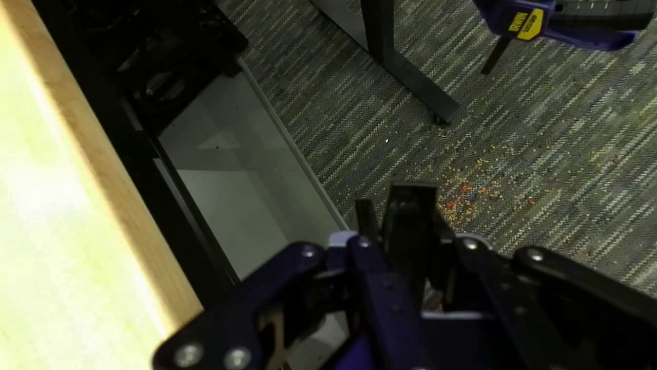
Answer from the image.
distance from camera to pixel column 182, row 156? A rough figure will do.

About 147 cm

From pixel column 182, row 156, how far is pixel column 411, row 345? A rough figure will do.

About 152 cm

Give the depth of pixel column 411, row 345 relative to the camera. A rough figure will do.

About 7 cm

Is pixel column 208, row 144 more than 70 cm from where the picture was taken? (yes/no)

Yes

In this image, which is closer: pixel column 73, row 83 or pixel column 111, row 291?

Pixel column 111, row 291

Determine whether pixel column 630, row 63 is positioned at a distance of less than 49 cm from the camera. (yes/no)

No

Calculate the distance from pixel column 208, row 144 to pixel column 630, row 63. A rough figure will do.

About 142 cm

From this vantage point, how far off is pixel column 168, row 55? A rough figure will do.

About 130 cm

